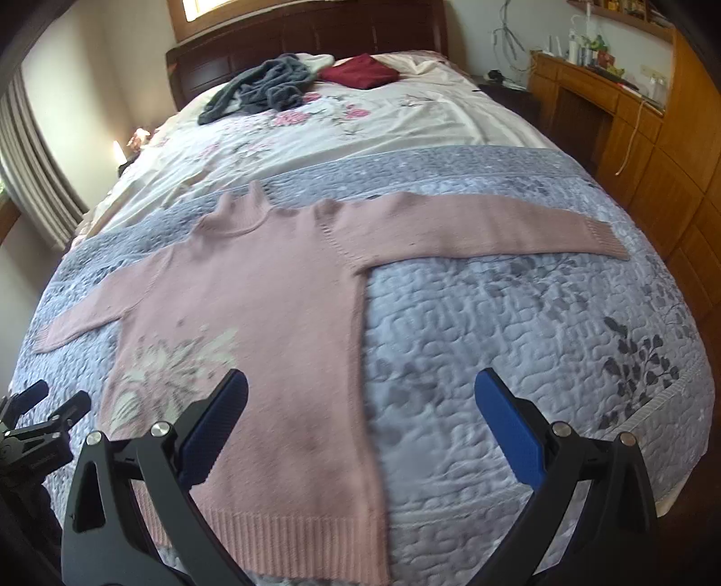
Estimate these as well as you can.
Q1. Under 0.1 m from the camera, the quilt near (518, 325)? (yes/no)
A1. No.

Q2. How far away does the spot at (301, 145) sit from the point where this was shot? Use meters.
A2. ~0.676 m.

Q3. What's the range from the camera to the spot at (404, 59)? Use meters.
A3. ~1.011 m.

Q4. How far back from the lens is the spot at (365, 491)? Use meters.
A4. ~0.215 m.

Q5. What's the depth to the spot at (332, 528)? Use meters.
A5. ~0.196 m.

